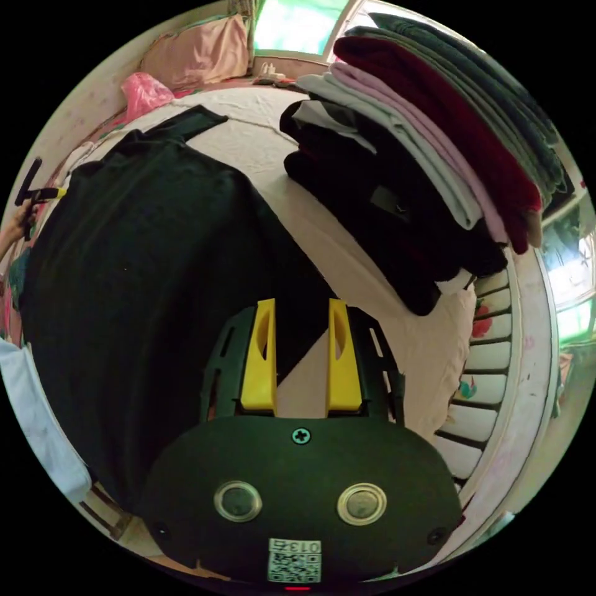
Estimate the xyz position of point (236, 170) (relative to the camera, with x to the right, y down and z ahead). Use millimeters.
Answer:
(-93, -196, 202)

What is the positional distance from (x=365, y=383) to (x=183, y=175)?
325 mm

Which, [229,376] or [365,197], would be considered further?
[365,197]

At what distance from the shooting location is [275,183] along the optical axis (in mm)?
216

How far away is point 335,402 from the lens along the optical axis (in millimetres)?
61

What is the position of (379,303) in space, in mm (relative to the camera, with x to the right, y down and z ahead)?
(102, -2, 209)

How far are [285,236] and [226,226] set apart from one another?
0.235 ft

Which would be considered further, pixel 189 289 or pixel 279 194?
pixel 279 194

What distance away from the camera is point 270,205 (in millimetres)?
205

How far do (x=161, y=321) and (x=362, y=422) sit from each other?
0.186 meters

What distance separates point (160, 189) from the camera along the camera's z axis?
6.71 inches

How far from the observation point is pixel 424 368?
20.5 centimetres

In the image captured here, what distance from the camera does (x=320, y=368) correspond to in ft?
0.578

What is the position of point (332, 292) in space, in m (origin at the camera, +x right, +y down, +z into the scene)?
(0.038, -0.014, 0.197)

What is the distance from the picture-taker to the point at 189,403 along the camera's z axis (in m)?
0.136

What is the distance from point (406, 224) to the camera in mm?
169

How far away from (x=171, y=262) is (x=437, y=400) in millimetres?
413

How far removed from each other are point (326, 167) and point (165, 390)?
304 mm

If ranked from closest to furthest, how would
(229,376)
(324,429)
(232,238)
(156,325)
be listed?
(324,429), (229,376), (156,325), (232,238)

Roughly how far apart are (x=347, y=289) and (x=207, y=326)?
159mm

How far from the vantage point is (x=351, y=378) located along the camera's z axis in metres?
0.069

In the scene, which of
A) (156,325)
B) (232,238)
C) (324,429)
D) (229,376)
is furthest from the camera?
(232,238)

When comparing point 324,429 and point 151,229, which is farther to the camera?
point 151,229
